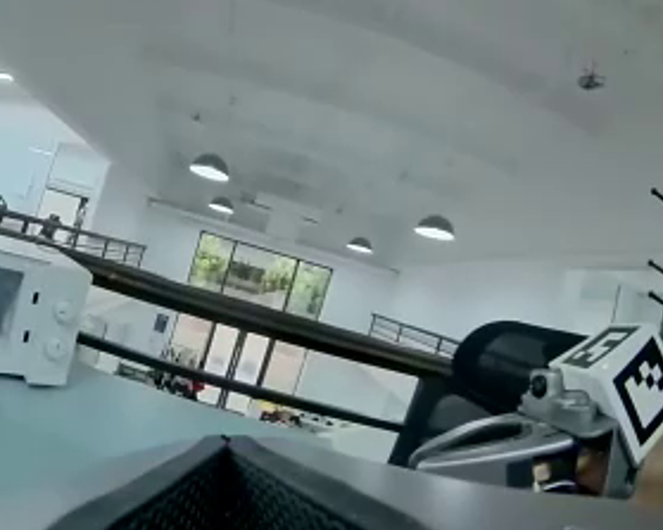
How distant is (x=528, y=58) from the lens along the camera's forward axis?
300.3 cm

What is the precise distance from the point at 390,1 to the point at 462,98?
4.682 ft

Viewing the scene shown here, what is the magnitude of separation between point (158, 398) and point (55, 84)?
11.964 feet

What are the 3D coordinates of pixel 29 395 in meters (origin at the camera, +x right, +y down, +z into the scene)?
(-0.528, 0.249, 0.474)

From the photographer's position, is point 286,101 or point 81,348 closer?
point 81,348

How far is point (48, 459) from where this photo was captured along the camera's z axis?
0.36m

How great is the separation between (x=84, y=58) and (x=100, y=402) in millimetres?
3827

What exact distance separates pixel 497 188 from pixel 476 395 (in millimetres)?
5218

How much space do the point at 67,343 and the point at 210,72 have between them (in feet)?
13.60

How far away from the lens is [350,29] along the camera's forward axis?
121.73 inches

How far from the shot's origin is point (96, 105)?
3461 millimetres

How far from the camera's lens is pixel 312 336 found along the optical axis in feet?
3.17

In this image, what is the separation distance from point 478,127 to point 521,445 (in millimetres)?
4585

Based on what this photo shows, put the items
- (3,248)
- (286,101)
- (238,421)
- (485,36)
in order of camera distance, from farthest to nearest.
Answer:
(286,101) → (485,36) → (238,421) → (3,248)

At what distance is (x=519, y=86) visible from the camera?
339.6cm

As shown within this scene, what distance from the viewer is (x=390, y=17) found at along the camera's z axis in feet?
9.57

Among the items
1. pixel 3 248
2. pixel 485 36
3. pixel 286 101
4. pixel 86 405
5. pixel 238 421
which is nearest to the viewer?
pixel 3 248

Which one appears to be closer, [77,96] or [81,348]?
[81,348]

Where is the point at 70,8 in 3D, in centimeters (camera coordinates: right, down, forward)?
(-208.1, -228.7, 211.9)

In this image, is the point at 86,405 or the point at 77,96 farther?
the point at 77,96

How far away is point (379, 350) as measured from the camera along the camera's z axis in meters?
1.01

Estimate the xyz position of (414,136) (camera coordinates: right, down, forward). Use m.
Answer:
(1.103, -1.616, 4.585)

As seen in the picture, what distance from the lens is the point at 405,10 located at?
2810 millimetres
